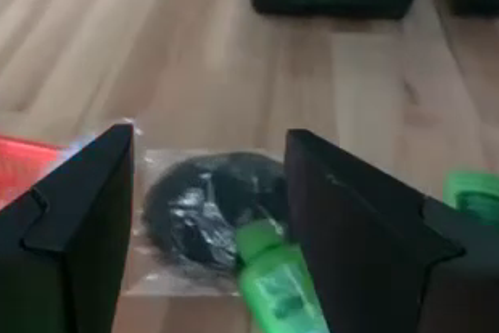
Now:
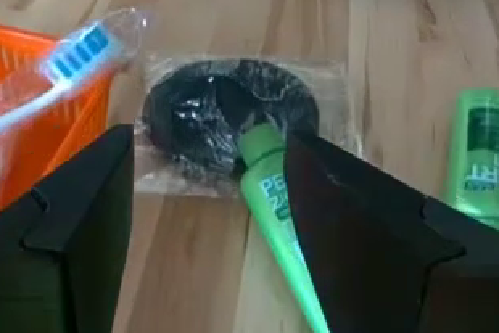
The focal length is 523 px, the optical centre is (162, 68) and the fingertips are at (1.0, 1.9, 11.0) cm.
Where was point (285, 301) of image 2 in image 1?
out of view
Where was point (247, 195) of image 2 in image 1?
[246, 293]
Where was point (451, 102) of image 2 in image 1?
[438, 186]
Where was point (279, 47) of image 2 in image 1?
[270, 138]
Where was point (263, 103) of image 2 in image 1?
[257, 196]
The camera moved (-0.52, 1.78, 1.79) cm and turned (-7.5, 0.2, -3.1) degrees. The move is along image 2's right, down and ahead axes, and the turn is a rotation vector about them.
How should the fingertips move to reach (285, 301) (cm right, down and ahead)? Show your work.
In image 1: out of view, so can't triangulate
Depth ~ 22.6 cm
Right of the camera = (x - centre x) * depth / focal length = (285 - 162) * 22.6 / 523 = 5.3 cm
Down from the camera = (y - centre y) * depth / focal length = (301 - 68) * 22.6 / 523 = 10.1 cm
Offset = (right, down, depth) - fingertips = (5.3, 10.1, 22.6) - (1.0, 1.9, 11.0) = (4.3, 8.2, 11.6) cm
Would the fingertips close on that exact spot? no
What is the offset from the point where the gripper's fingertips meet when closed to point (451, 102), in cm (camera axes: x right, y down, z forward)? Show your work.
In image 1: (438, 186)
Lens distortion: small
With the camera's turn undone = (438, 186) rotated by (7.5, -0.2, 3.1) degrees = (425, 130)
Shift in y = 130 - 102 = 28 px
Pixels from centre = 130 - 68 = 62 px
Depth = (focal length * move down - pixels from centre * move ahead) / shift = (523 * 1.78 - 62 * 1.79) / 28 = (930.94 - 110.98) / 28 = 819.96 / 28 = 29.3 cm
Right of the camera = (x - centre x) * depth / focal length = (451 - 162) * 29.3 / 523 = 16.2 cm
Down from the camera = (y - centre y) * depth / focal length = (102 - 68) * 29.3 / 523 = 1.9 cm
Offset = (right, down, depth) - fingertips = (16.2, 1.9, 29.3) - (1.0, 1.9, 11.0) = (15.2, 0.0, 18.3) cm
Would the fingertips close on that exact spot? no
